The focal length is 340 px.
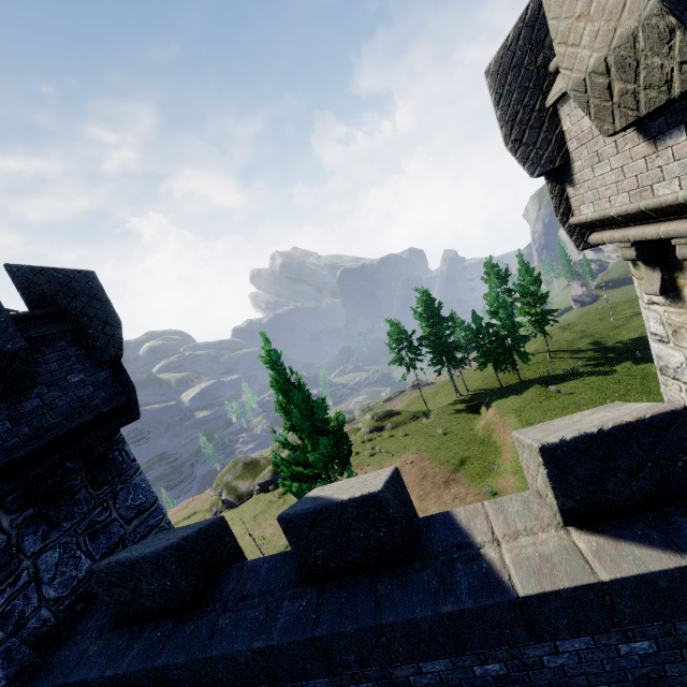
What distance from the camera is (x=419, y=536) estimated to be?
425 centimetres

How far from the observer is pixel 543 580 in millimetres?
3186

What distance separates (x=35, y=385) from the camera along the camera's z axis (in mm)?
5676

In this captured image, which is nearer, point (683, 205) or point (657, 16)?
point (657, 16)

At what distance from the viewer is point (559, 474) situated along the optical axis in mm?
3471

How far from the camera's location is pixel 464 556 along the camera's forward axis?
12.3ft

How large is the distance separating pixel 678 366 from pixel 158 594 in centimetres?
801

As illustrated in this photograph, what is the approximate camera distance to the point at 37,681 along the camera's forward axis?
14.7 feet

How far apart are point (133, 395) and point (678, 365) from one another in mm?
9697

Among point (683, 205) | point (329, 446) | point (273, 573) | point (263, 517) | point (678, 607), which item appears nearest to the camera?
point (678, 607)

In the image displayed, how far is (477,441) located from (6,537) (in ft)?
101

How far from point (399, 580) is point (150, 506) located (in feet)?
19.9

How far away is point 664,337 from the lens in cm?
512

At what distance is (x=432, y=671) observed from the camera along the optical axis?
137 inches

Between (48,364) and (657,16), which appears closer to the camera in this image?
(657,16)

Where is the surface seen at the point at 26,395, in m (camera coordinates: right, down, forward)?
(-5.07, 0.83, 5.49)

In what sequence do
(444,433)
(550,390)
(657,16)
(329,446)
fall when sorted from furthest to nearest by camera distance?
(444,433) → (550,390) → (329,446) → (657,16)

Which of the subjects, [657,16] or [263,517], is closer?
[657,16]

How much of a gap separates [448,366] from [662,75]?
3824 centimetres

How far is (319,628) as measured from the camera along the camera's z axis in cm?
362

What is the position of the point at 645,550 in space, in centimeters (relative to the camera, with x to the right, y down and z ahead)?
(271, 186, 308)

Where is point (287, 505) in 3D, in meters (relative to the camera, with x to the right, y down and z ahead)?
(-6.23, 17.87, 38.00)

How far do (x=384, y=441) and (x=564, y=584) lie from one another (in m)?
35.1
